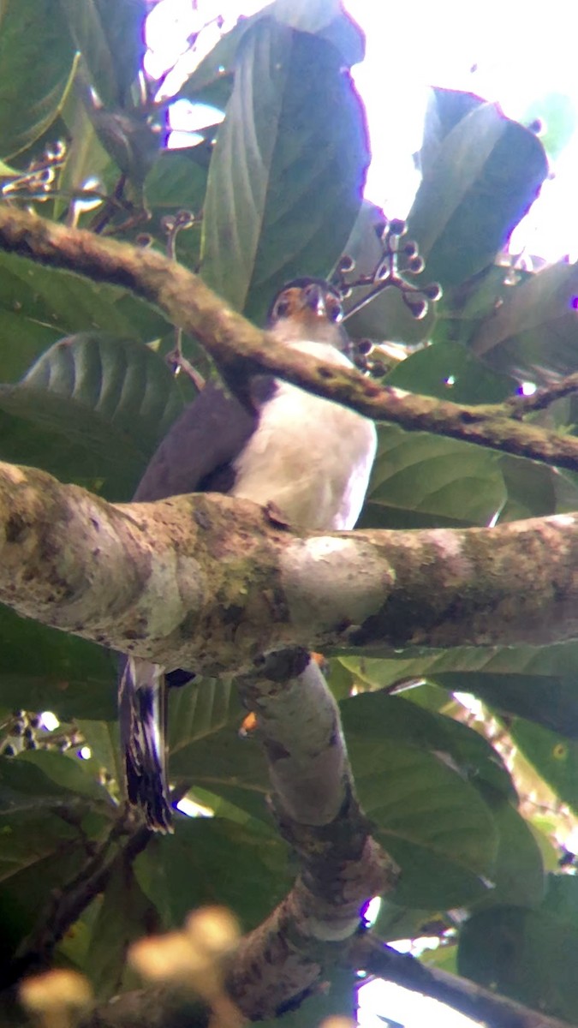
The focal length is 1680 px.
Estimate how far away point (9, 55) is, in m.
1.133
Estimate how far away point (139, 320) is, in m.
1.141
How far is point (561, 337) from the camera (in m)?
1.170
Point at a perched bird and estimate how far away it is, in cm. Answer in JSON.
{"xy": [264, 472], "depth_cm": 107.9}
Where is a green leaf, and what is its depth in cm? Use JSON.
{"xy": [282, 166], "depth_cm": 107.6}
